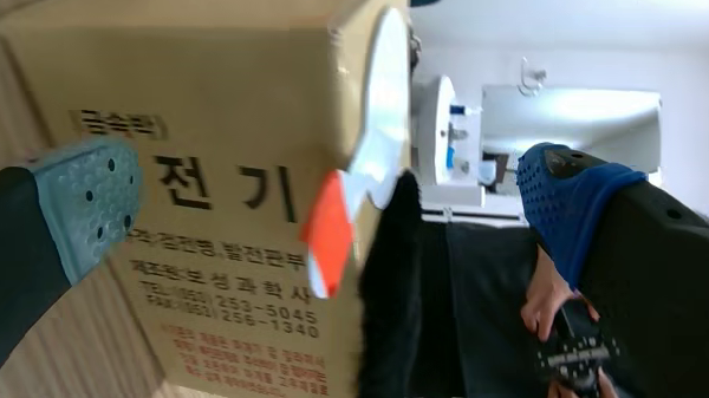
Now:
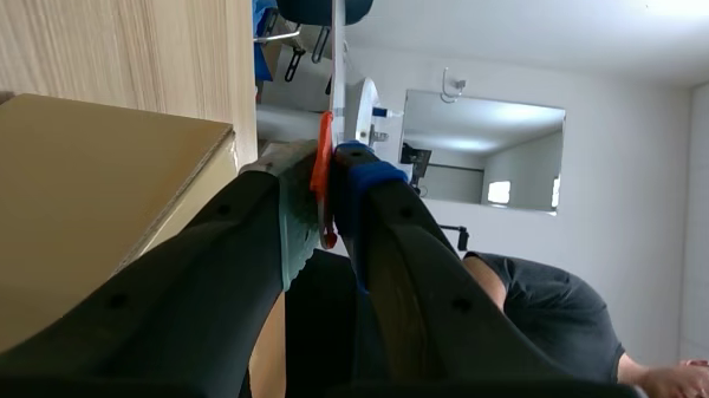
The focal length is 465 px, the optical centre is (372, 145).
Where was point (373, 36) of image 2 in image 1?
[446, 33]
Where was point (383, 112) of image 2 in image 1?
[460, 110]
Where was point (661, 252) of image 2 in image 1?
out of view
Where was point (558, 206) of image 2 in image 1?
hidden
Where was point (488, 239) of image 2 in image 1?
hidden
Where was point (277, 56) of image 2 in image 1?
hidden
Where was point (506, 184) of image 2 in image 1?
hidden
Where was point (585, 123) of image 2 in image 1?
[683, 107]
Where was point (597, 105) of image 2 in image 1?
[696, 87]
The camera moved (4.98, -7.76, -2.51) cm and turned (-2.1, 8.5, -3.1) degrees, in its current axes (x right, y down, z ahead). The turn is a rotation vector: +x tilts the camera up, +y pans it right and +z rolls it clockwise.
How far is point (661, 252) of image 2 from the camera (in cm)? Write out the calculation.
Match in image 1: out of view, so can't triangulate
Depth ≈ 229.3 cm
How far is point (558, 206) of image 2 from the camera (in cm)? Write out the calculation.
Match in image 1: hidden, so can't triangulate
Depth ≈ 232.6 cm
